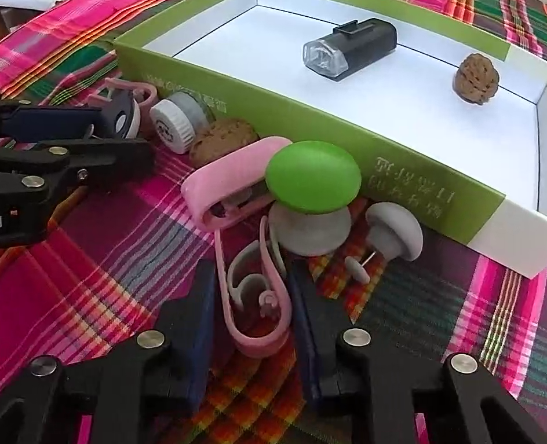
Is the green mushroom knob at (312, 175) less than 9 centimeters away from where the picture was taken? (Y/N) N
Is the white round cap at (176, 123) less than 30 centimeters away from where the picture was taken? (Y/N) Y
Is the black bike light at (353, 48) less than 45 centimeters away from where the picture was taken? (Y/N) Y
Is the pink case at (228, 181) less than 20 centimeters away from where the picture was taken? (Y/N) Y
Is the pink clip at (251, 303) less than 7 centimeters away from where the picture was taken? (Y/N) N
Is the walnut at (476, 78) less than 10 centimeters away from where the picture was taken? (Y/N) N
